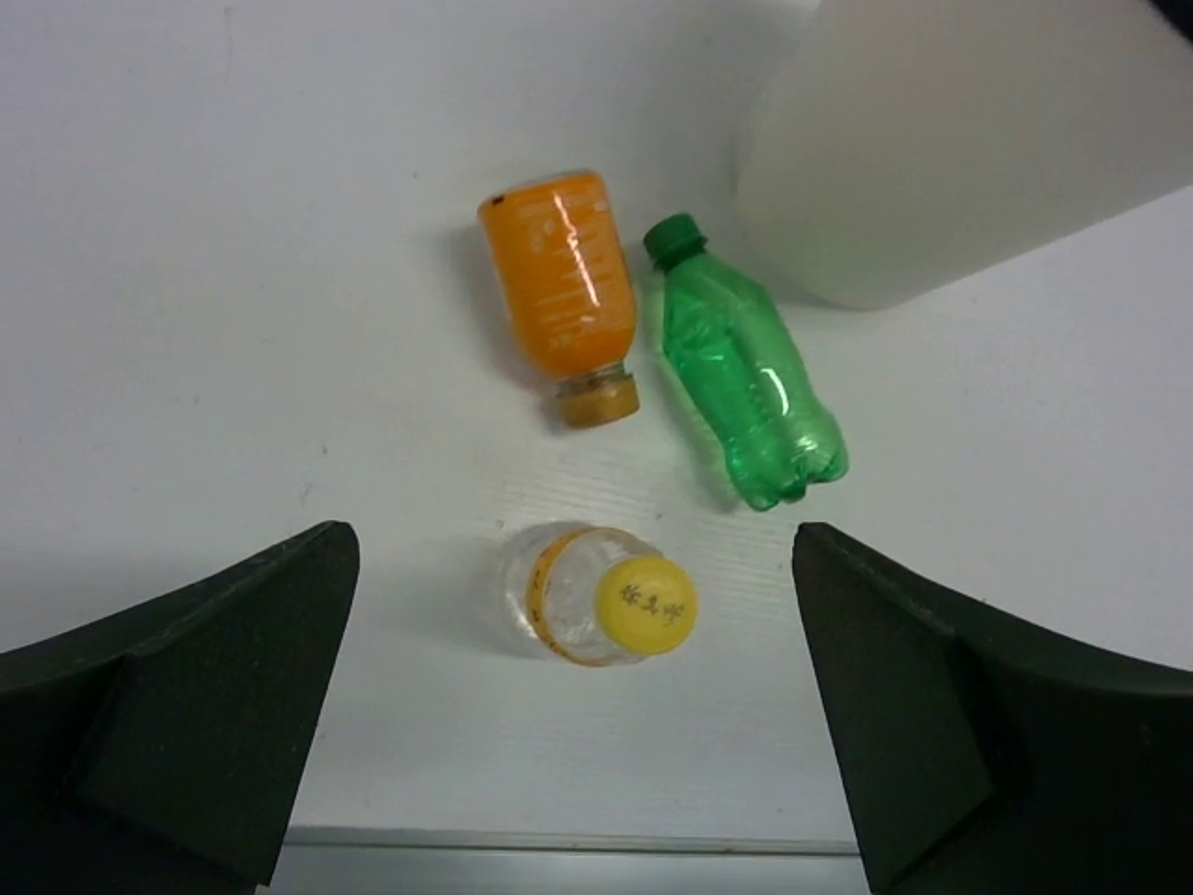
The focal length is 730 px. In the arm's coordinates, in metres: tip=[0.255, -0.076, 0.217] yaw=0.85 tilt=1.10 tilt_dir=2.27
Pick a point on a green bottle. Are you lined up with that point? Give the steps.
Green bottle: pixel (731, 353)
Spot straight below the gripper: (466, 574)
Offset right in the image ≈ 0.126 m
Offset up in the image ≈ 0.112 m
Image right, in the arm's axes = (cos(yaw), sin(yaw)) = (cos(0.85), sin(0.85)) = (0.660, 0.751)
Image up, in the arm's axes = (-sin(yaw), cos(yaw)) = (-0.751, 0.660)
Move = offset right · image right + offset up · image up = 0.126 · (0.660, 0.751) + 0.112 · (-0.751, 0.660) = (-0.001, 0.169) m
Target = tip + move = (0.255, -0.076) + (-0.001, 0.169) = (0.254, 0.093) m
Length of the move = √((-0.001)² + 0.169²) = 0.169 m
Lined up (within 0.02 m)? 0.169 ≥ 0.02, so no
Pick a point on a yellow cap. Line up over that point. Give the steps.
Yellow cap: pixel (647, 605)
Spot straight below the gripper: (466, 574)
Offset right in the image ≈ 0.043 m
Offset up in the image ≈ -0.014 m
Image right, in the arm's axes = (cos(yaw), sin(yaw)) = (cos(0.85), sin(0.85)) = (0.660, 0.751)
Image up, in the arm's axes = (-sin(yaw), cos(yaw)) = (-0.751, 0.660)
Move = offset right · image right + offset up · image up = 0.043 · (0.660, 0.751) + (-0.014) · (-0.751, 0.660) = (0.039, 0.023) m
Target = tip + move = (0.255, -0.076) + (0.039, 0.023) = (0.294, -0.053) m
Length of the move = √(0.039² + 0.023²) = 0.045 m
Lined up before the move (within 0.02 m)? 0.045 ≥ 0.02, so no
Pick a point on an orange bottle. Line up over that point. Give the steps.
Orange bottle: pixel (548, 228)
Spot straight below the gripper: (466, 574)
Offset right in the image ≈ 0.025 m
Offset up in the image ≈ 0.152 m
Image right, in the arm's axes = (cos(yaw), sin(yaw)) = (cos(0.85), sin(0.85)) = (0.660, 0.751)
Image up, in the arm's axes = (-sin(yaw), cos(yaw)) = (-0.751, 0.660)
Move = offset right · image right + offset up · image up = 0.025 · (0.660, 0.751) + 0.152 · (-0.751, 0.660) = (-0.098, 0.119) m
Target = tip + move = (0.255, -0.076) + (-0.098, 0.119) = (0.157, 0.043) m
Length of the move = √((-0.098)² + 0.119²) = 0.154 m
Lined up before the move (within 0.02 m)? 0.154 ≥ 0.02, so no
